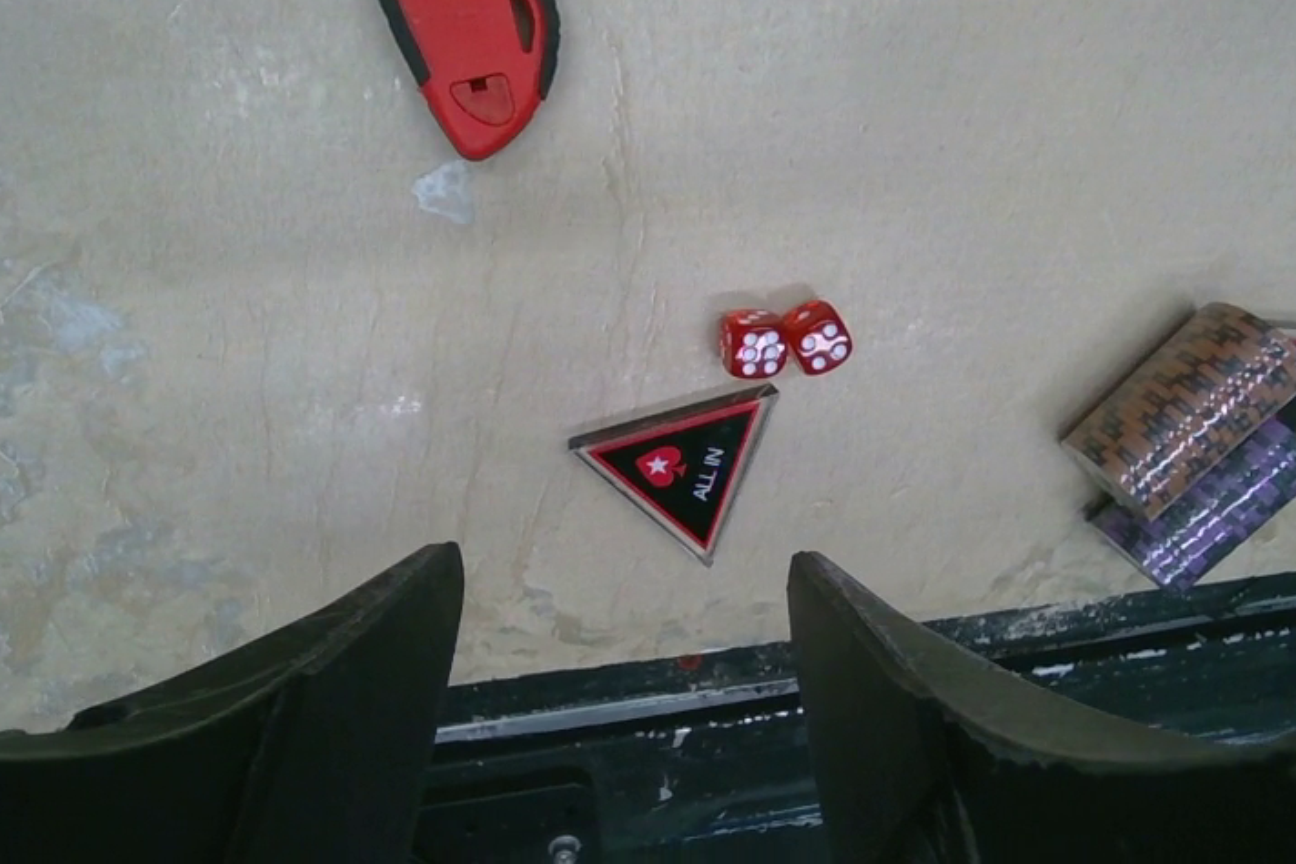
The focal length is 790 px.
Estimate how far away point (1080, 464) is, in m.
0.302
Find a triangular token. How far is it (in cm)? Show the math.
Location: (672, 459)
Edge pixels: (637, 505), (731, 394)
Span in the image = sqrt((731 - 637)^2 + (505 - 394)^2) = 145 px
Actual span: about 5.0 cm
Depth = focal length * actual span / span in the image = 790 * 5.0 / 145 = 27.2 cm
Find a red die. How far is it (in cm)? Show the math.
Location: (816, 335)
Edge pixels: (801, 304), (833, 368)
Span in the image = sqrt((833 - 801)^2 + (368 - 304)^2) = 72 px
Actual span: about 2.2 cm
Depth = focal length * actual span / span in the image = 790 * 2.2 / 72 = 24.1 cm
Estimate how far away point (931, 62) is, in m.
0.230
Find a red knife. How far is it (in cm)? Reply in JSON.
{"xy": [474, 35], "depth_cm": 18.9}
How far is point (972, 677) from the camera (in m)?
0.084
